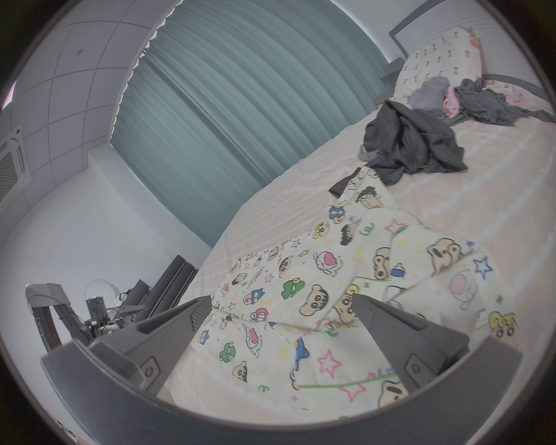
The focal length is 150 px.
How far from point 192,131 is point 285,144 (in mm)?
1048

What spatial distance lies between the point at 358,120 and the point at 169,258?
9.445 ft

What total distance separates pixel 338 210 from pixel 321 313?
20.8cm

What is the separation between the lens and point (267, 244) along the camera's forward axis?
1.567 ft

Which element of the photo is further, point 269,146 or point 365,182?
point 269,146

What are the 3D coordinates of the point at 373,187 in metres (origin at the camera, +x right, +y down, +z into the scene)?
(0.176, -0.064, 0.242)

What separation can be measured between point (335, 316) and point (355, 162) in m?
0.453

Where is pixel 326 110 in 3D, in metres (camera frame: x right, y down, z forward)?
(0.442, -1.008, 1.112)

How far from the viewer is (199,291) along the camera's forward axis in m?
0.610

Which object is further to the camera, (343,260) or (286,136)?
(286,136)

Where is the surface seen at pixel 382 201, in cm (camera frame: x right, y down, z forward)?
(17.6, -3.6, 21.8)

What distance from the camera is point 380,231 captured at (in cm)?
18.0

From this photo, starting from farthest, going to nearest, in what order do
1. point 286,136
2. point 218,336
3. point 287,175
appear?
point 286,136 → point 287,175 → point 218,336

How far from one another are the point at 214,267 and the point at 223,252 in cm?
10.5

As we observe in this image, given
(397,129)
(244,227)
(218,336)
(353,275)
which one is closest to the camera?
(353,275)

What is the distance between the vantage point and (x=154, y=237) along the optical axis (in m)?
1.806

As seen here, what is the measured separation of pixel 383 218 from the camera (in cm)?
18.2

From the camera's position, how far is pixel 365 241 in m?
0.192

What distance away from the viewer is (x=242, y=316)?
0.281 meters

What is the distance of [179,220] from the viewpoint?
2.140 metres

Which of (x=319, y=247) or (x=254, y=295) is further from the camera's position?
(x=254, y=295)

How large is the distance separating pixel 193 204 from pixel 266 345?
7.063 ft

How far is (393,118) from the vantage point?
204 mm
